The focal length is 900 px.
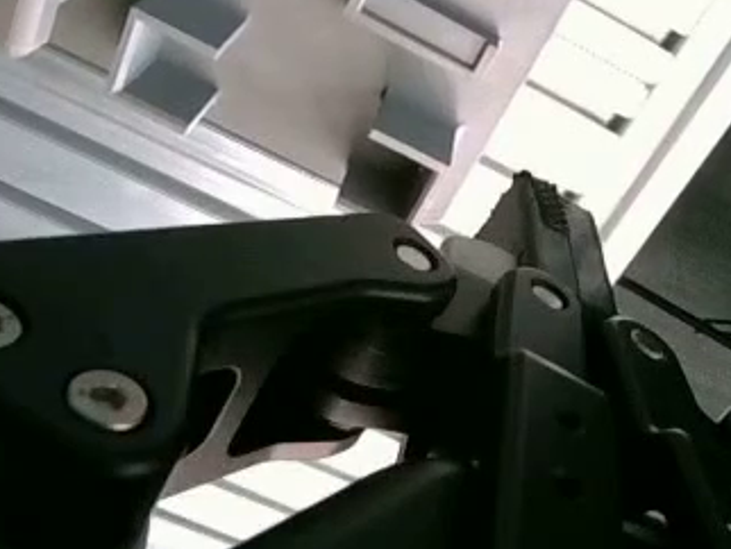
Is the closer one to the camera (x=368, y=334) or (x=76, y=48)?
(x=368, y=334)

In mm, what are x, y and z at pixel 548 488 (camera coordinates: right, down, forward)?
(17, 20, 82)

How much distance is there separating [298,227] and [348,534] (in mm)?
45

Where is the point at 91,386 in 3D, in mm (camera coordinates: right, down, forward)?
(-23, 10, 79)

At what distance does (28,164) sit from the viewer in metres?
0.419

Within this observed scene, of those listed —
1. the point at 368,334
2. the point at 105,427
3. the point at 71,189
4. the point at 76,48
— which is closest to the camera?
the point at 105,427

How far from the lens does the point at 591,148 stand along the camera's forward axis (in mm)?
375

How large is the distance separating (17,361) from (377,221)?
55mm

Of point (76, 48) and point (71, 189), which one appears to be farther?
point (71, 189)

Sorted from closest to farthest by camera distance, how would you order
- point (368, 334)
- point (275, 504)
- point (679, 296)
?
1. point (368, 334)
2. point (275, 504)
3. point (679, 296)

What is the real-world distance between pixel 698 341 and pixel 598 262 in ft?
4.430

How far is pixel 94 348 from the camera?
8.3 centimetres

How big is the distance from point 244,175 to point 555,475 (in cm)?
33.5

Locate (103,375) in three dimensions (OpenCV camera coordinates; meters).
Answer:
(-0.022, 0.009, 0.081)

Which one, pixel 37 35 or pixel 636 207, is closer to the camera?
pixel 37 35

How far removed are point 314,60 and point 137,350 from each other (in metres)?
0.296

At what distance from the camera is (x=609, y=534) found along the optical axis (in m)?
0.080

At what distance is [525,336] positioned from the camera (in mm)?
110

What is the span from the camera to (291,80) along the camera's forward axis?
0.372 m

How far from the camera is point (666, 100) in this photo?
36.0 cm

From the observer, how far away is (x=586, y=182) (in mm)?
384

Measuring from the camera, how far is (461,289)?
0.126 metres

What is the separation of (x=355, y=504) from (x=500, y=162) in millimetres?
315
